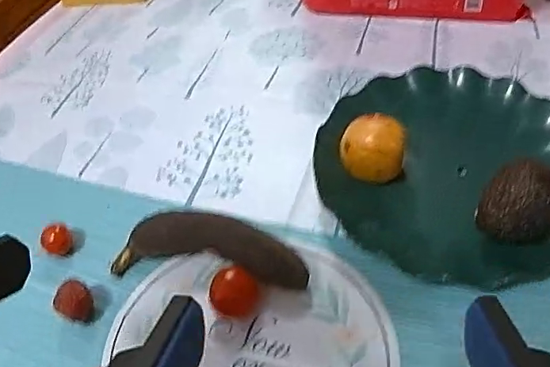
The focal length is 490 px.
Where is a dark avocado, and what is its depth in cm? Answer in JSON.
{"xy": [521, 202], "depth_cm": 31.6}
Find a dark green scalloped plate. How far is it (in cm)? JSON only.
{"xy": [436, 258], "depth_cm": 33.8}
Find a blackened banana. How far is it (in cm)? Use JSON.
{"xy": [214, 246], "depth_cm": 33.6}
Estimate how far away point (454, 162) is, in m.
0.404
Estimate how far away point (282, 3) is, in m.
0.623
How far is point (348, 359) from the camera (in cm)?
30.0
